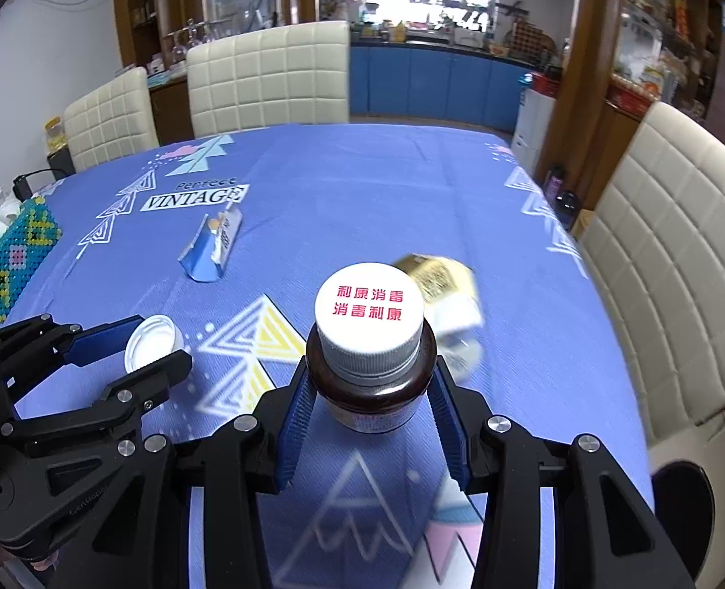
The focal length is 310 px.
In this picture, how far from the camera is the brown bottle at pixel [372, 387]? 8.8 cm.
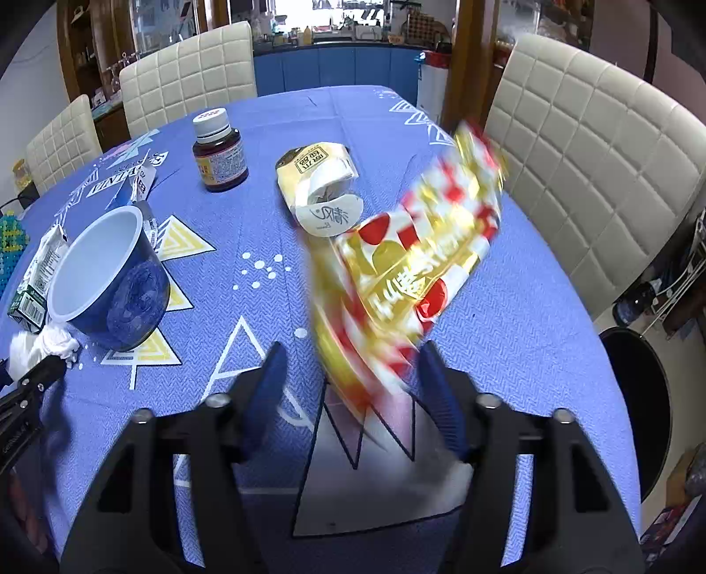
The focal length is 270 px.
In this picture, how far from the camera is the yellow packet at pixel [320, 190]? 16.1 cm.
